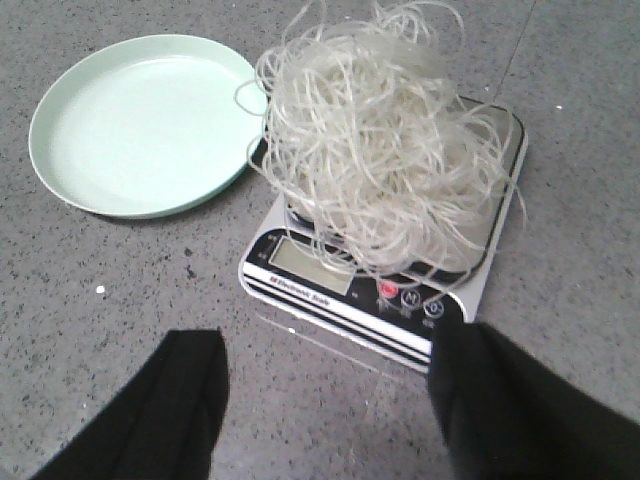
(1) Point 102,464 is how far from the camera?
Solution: That's 7.0 centimetres.
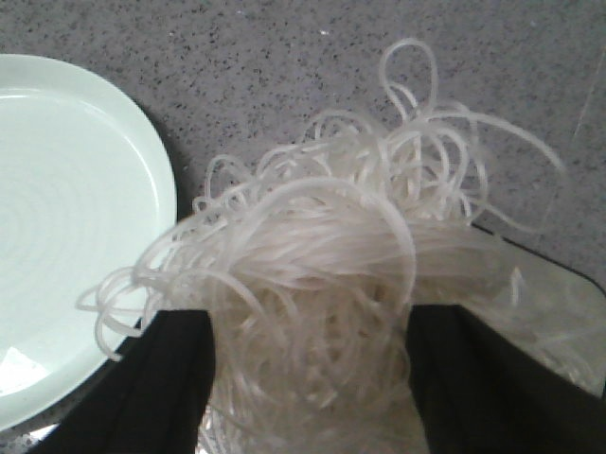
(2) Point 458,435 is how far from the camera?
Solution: That's 7.9 centimetres.
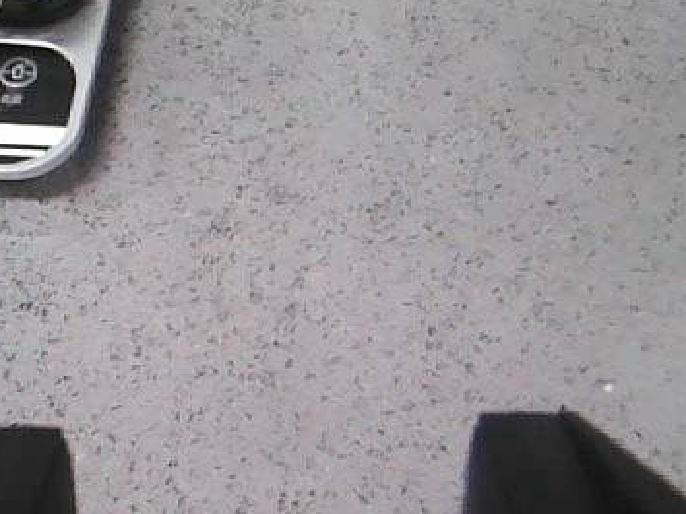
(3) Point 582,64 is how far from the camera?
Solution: That's 34.3 centimetres.
